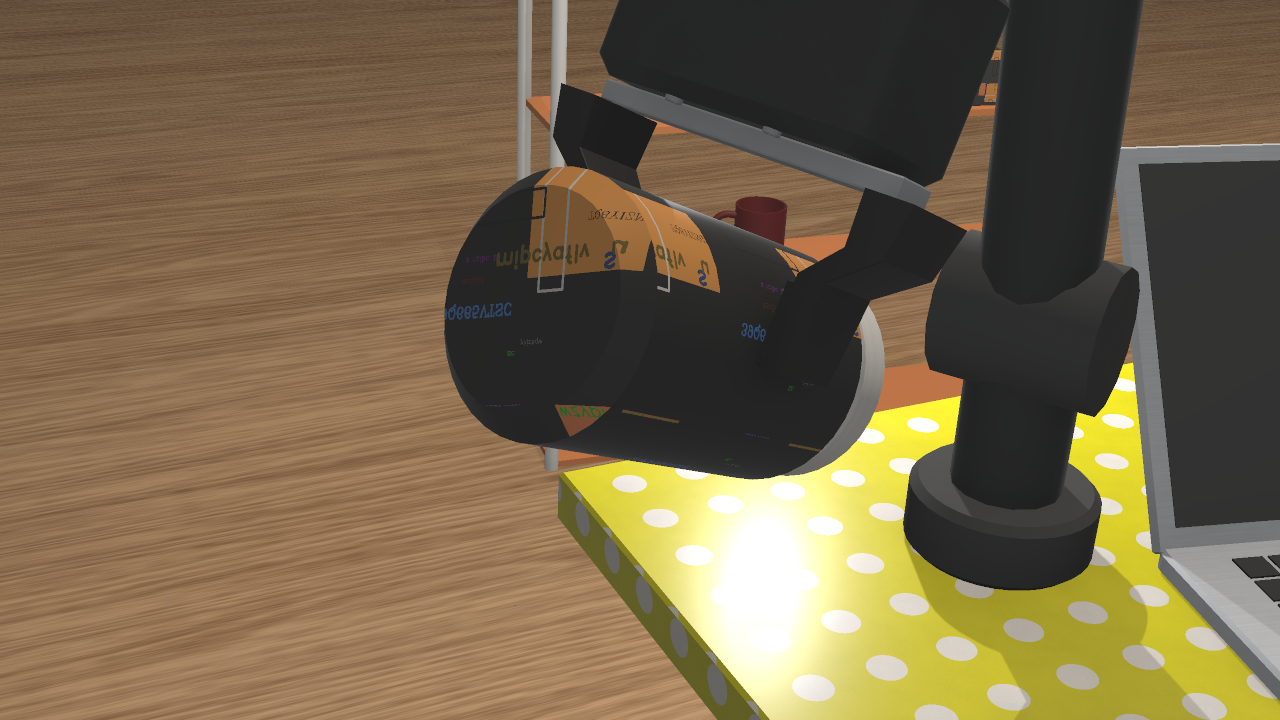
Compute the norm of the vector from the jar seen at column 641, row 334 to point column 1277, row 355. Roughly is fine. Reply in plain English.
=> In the real scene, the jar seen at column 641, row 334 and point column 1277, row 355 are separated by 514 mm, point to point.
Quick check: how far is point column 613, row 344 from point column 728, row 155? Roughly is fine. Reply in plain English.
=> The real-world distance between point column 613, row 344 and point column 728, row 155 is approximately 3044 mm.
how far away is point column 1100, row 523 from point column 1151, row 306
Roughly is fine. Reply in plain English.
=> The segment joining point column 1151, row 306 and point column 1100, row 523 has a length of 115 mm.
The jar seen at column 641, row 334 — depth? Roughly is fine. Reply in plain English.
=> The camera sees the jar seen at column 641, row 334 at a depth of 345 mm.
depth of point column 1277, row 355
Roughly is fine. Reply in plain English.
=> By my estimate, point column 1277, row 355 is 751 mm from the camera.
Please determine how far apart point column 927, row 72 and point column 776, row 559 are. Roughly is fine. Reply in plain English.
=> A string stretched from point column 927, row 72 to point column 776, row 559 would measure 398 mm.
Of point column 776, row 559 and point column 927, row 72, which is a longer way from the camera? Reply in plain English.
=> Checking point column 776, row 559 against point column 927, row 72, the farther from the camera turns out to be point column 776, row 559.
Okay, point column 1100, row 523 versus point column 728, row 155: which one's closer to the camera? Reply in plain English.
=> Weighing point column 1100, row 523 against point column 728, row 155 for camera distance, the nearer is point column 1100, row 523.
